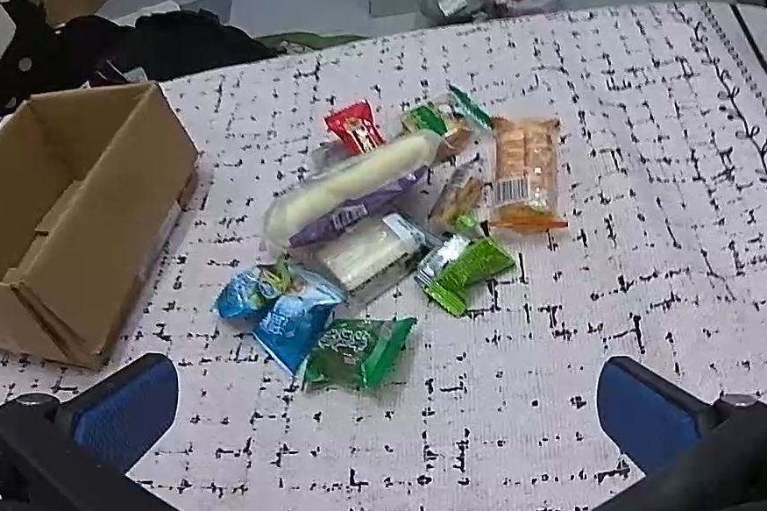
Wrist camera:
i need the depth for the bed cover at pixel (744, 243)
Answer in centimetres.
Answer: 36.7
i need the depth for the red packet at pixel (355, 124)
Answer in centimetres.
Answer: 47.2
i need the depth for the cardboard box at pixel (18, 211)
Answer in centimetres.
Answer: 50.8
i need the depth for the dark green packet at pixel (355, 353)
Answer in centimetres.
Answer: 35.1
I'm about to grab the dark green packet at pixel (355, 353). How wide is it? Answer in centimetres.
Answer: 5.1
